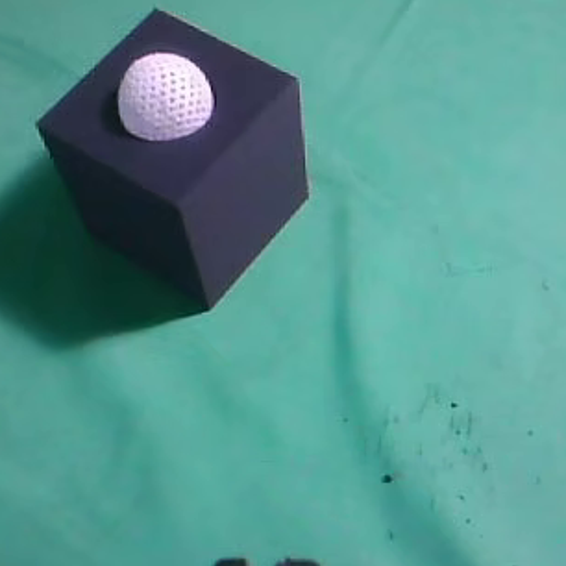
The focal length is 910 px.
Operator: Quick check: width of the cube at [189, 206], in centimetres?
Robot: 11.2 cm.
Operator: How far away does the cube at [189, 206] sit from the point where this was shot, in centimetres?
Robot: 36.4 cm.
